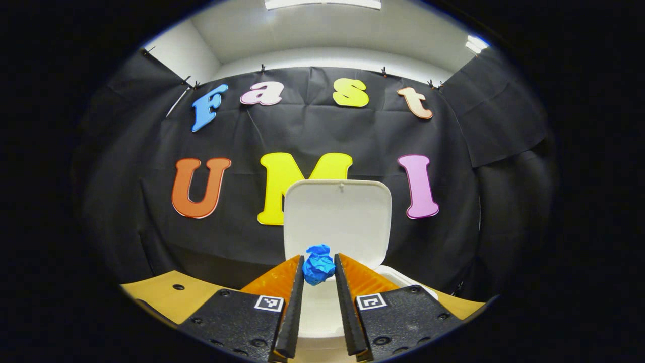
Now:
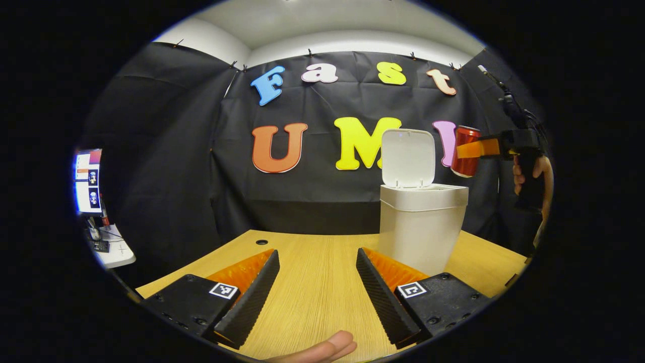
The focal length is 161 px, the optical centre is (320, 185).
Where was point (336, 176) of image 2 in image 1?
[258, 231]
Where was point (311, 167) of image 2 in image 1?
[229, 216]
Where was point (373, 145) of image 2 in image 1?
hidden
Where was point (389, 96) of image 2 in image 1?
[342, 123]
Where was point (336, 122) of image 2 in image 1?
[263, 159]
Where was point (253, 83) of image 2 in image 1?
[194, 104]
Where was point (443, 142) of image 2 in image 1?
[410, 185]
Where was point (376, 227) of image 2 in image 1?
hidden
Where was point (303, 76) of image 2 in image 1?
[242, 97]
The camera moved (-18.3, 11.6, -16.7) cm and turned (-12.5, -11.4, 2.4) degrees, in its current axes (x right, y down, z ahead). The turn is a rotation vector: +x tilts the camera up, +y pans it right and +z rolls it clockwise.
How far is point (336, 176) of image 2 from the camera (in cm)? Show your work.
In image 1: (258, 231)
Lens distortion: too large to triangulate
Estimated depth ≈ 73.4 cm
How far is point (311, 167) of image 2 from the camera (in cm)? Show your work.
In image 1: (229, 216)
Lens distortion: too large to triangulate
Estimated depth ≈ 74.0 cm
